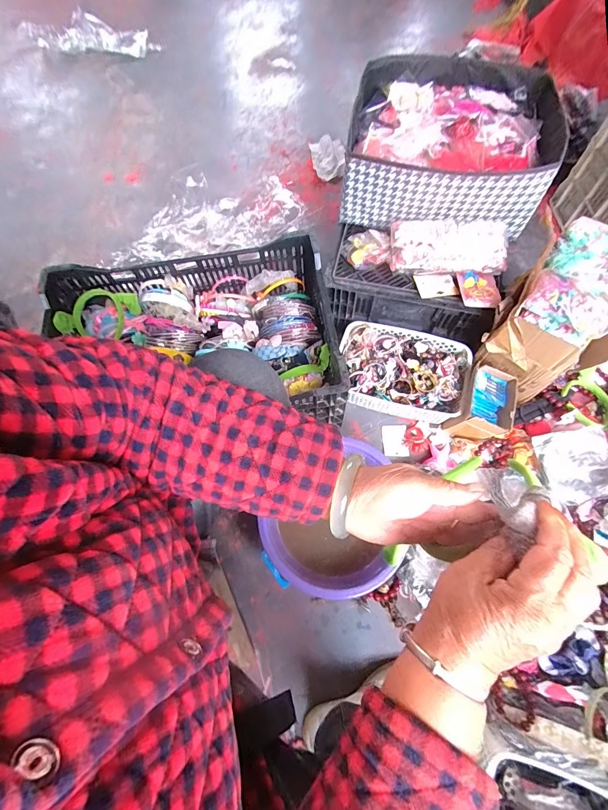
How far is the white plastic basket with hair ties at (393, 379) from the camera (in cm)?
81.6
